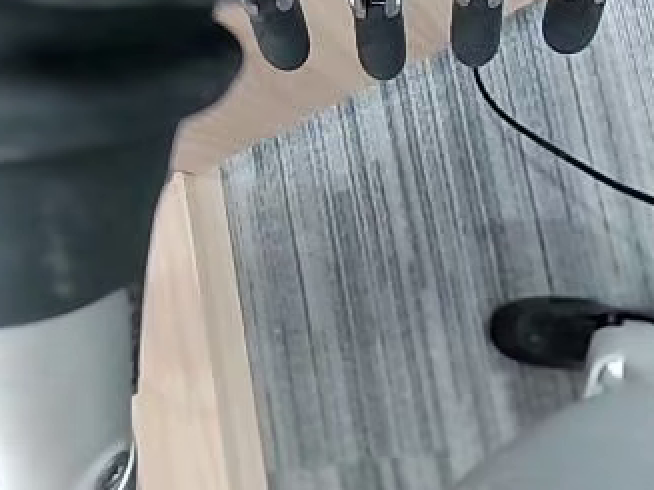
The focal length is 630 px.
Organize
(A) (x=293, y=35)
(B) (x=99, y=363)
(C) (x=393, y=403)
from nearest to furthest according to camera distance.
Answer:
(B) (x=99, y=363) < (A) (x=293, y=35) < (C) (x=393, y=403)

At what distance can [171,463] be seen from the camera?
2.235ft

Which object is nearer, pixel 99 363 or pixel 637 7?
pixel 99 363

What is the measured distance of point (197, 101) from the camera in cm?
6.8

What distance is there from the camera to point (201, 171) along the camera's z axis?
0.690 metres

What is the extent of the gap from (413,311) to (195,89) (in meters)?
0.597

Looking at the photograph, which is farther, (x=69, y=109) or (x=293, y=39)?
(x=293, y=39)

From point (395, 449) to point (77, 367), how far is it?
0.617 meters

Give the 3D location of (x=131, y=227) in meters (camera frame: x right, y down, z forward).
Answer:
(-0.022, -0.002, 0.072)

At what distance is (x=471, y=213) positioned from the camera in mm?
624

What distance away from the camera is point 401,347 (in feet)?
2.141

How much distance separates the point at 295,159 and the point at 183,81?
0.642 meters

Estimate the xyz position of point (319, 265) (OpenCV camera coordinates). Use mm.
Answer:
(-8, 21, 689)

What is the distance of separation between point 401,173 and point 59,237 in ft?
1.973

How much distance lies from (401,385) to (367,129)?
0.883 ft

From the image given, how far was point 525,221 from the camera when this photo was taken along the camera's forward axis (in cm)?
60.3

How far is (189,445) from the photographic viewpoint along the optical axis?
675mm

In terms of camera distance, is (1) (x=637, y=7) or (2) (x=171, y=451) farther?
(2) (x=171, y=451)

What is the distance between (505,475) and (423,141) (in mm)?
491

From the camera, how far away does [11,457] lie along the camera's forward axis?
0.081m

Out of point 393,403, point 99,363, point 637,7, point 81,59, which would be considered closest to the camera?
point 81,59

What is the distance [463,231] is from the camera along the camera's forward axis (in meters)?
0.627

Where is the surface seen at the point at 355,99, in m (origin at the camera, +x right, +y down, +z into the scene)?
(0.030, -0.159, 0.671)
